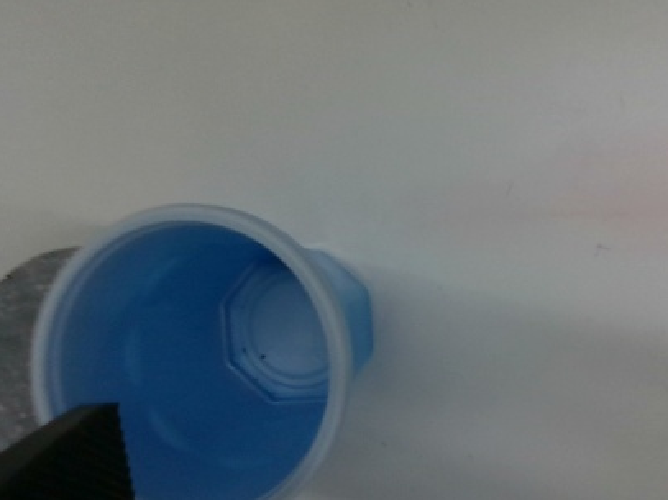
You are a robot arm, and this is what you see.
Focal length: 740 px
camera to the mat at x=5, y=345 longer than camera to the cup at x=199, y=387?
Yes.
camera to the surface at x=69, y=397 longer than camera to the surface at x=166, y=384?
No.
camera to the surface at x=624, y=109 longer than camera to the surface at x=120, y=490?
Yes.
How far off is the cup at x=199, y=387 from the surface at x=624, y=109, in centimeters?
About 15.5 centimetres.
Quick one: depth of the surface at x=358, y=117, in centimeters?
About 24.0 centimetres.
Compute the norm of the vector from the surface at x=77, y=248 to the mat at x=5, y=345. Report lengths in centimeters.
About 4.3 centimetres.
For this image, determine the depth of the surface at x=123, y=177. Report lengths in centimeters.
About 26.0 centimetres.
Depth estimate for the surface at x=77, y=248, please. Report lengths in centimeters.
About 26.4 centimetres.
